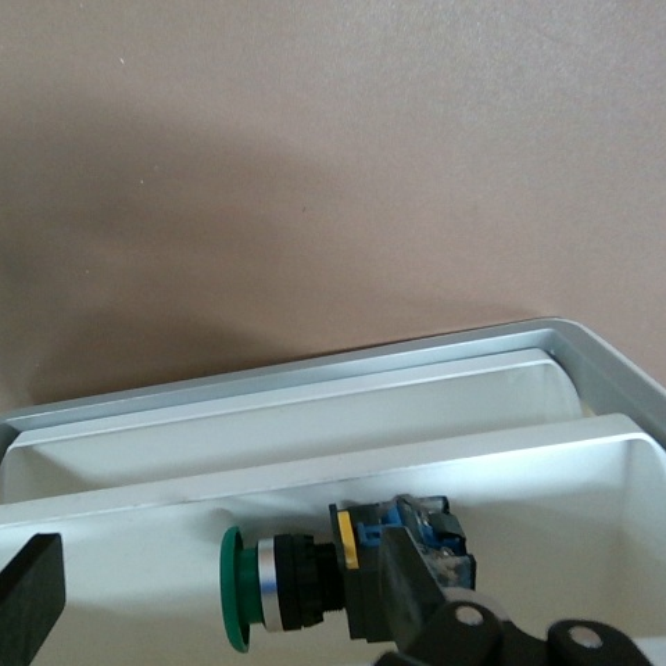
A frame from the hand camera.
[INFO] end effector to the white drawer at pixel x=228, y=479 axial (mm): 22
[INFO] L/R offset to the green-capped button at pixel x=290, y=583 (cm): right by 2
